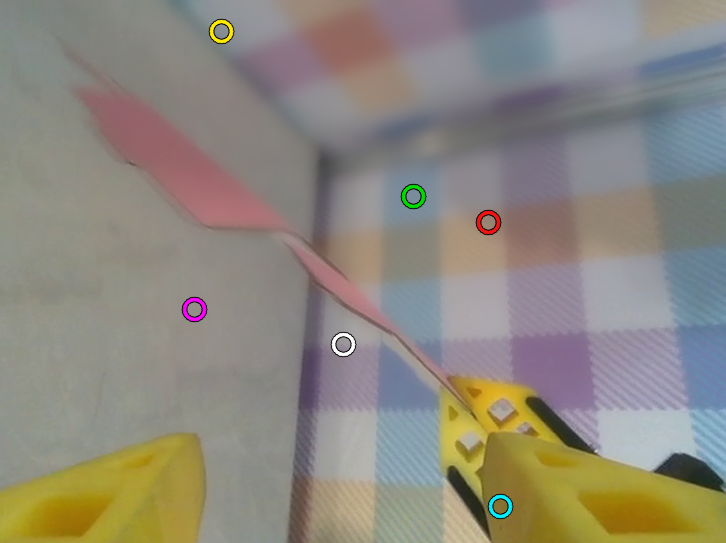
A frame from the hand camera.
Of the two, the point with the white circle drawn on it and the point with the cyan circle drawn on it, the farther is the point with the white circle drawn on it.
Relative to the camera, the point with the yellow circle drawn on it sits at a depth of 24.0 inches.
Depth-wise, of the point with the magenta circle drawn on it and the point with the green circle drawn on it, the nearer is the point with the magenta circle drawn on it.
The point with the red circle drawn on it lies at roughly 28.9 inches from the camera.
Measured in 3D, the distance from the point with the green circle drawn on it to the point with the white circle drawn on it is 9.5 inches.
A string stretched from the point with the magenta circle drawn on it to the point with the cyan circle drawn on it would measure 18.7 inches.
